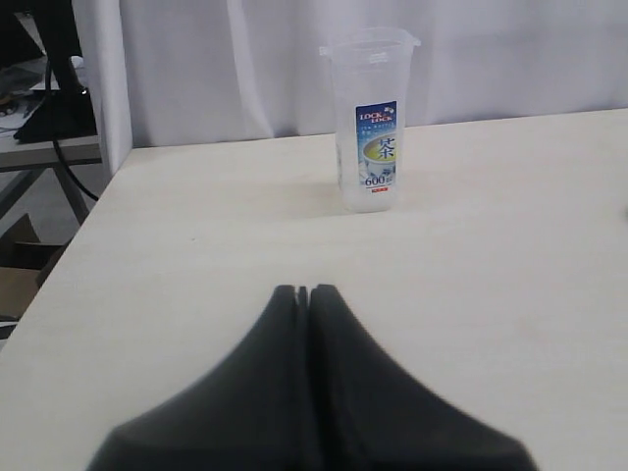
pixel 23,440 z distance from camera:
31.1 centimeters.
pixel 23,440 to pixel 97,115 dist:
43.5 centimeters.
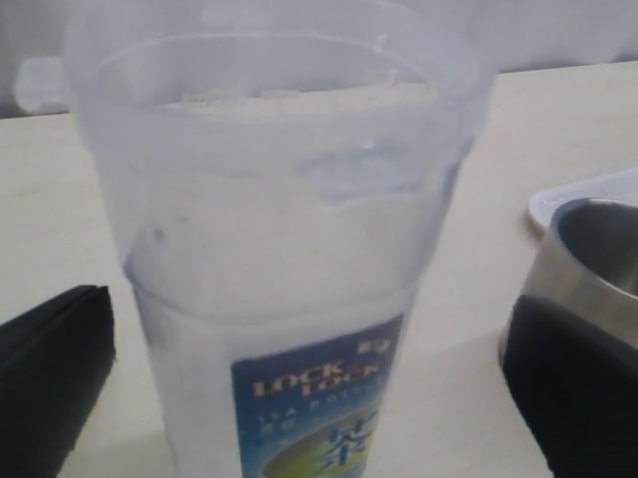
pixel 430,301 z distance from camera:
27.0 centimeters.
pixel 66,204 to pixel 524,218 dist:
30.6 centimeters.
